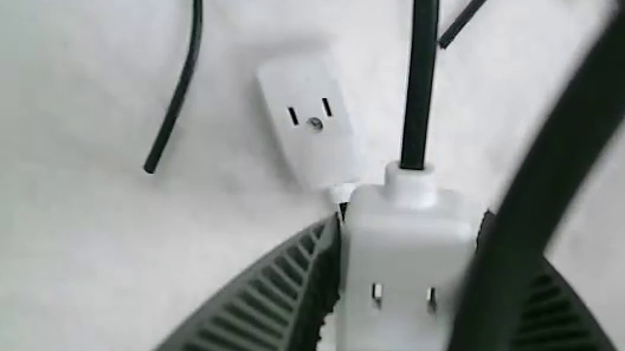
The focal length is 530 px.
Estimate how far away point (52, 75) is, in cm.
21.0
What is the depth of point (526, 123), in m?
0.21
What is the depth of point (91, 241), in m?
0.23
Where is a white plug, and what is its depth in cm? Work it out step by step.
Pixel: (301, 89)
Edges: (278, 140), (349, 118)
Apparent size = √((349 - 278)² + (140 - 118)²) = 74 px
Actual size ≈ 3.0 cm
Distance = focal length × actual size / apparent size = 530 × 3.0 / 74 = 21.5 cm
